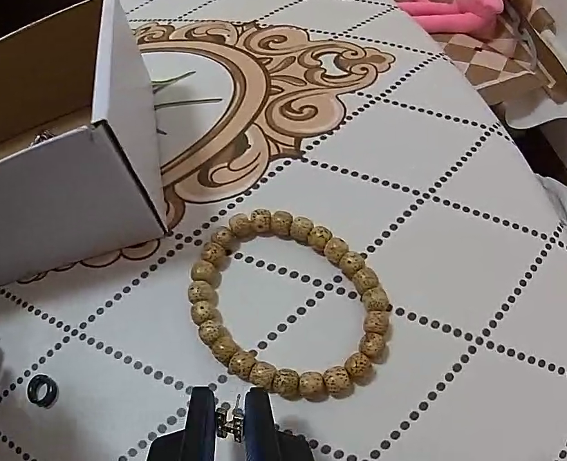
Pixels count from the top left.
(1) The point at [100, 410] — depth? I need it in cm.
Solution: That's 14.1 cm.
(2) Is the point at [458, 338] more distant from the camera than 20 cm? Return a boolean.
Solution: False
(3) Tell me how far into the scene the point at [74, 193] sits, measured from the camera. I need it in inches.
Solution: Depth: 5.6 in.
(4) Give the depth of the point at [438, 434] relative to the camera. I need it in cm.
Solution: The camera is 12.9 cm from the point at [438, 434].
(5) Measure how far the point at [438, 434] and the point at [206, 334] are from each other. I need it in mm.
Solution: I get 91 mm.
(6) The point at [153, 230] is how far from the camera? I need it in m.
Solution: Close to 0.175 m.
